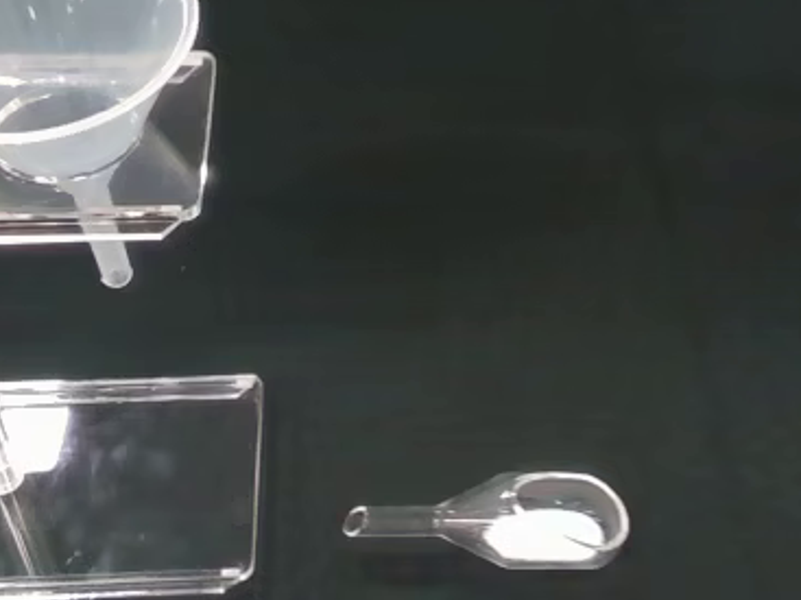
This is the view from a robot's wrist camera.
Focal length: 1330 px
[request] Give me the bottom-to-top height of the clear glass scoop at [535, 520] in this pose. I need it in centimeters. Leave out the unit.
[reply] 2.0
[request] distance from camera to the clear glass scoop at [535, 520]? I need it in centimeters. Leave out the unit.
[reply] 51.0
